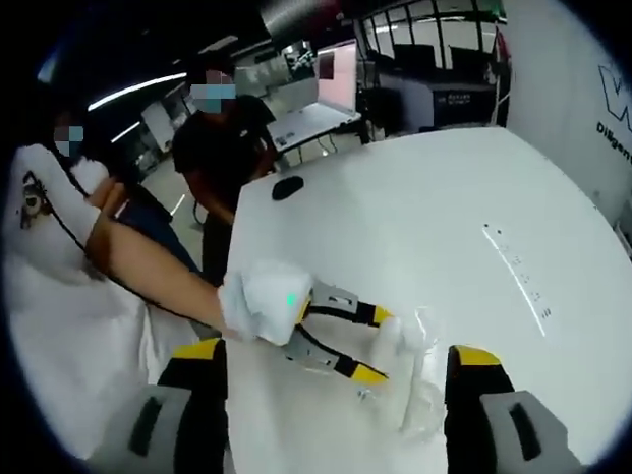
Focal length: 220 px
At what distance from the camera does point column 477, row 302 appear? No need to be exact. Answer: Close to 271 millimeters.
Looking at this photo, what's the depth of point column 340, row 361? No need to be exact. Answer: Somewhere near 195 millimeters.
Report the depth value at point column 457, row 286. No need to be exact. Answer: Estimated at 303 millimeters.
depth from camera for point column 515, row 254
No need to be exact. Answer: Somewhere near 293 millimeters.
